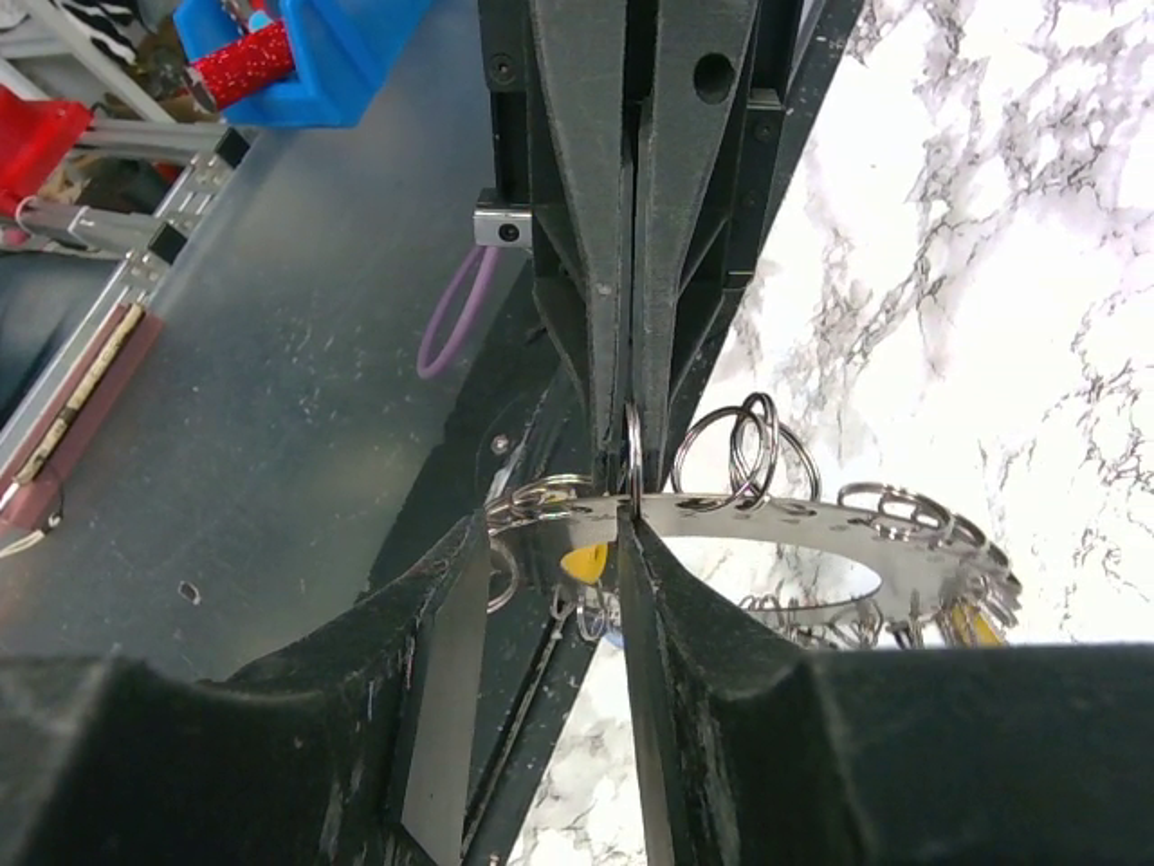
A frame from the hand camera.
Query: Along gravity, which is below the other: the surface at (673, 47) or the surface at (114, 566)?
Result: the surface at (114, 566)
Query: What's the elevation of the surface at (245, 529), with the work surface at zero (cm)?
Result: 0.0 cm
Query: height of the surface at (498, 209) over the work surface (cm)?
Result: 22.6 cm
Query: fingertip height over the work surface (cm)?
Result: 22.3 cm
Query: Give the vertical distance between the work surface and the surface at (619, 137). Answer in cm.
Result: 25.9 cm
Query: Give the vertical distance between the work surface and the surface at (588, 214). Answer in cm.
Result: 25.5 cm
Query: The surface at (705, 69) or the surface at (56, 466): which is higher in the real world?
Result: the surface at (705, 69)
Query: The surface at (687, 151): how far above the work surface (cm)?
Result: 25.4 cm
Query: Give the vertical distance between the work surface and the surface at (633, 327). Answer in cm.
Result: 24.2 cm
